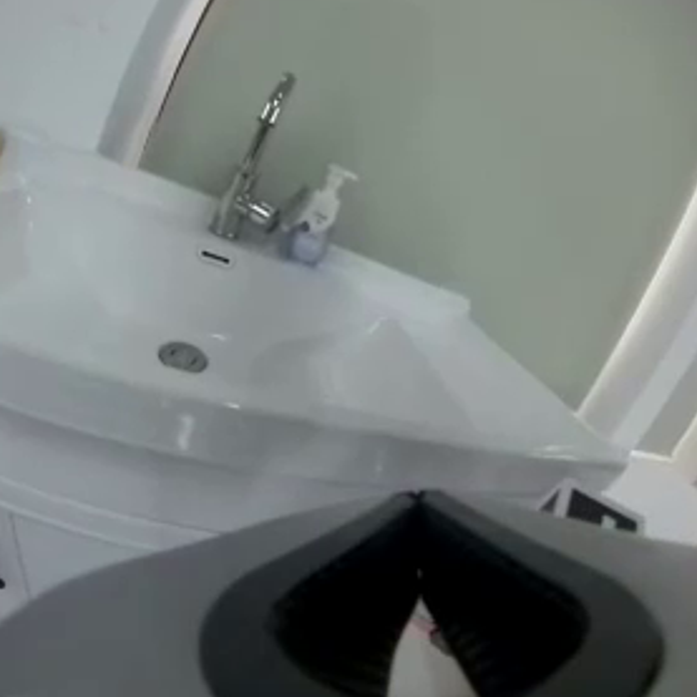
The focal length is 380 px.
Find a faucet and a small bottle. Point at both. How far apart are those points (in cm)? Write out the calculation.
Faucet: at (235, 207), depth ≈ 54.5 cm
Small bottle: at (308, 230), depth ≈ 58.7 cm
Difference in the image plane ≈ 11.2 cm
Depth difference = 58.7 - 54.5 = 4.2 cm
Distance = sqrt(difference in the image plane^2 + depth difference^2) = sqrt(11.2^2 + 4.2^2) = 12.0 cm
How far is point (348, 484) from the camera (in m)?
0.273
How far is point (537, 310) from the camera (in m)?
1.100
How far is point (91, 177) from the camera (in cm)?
47.6
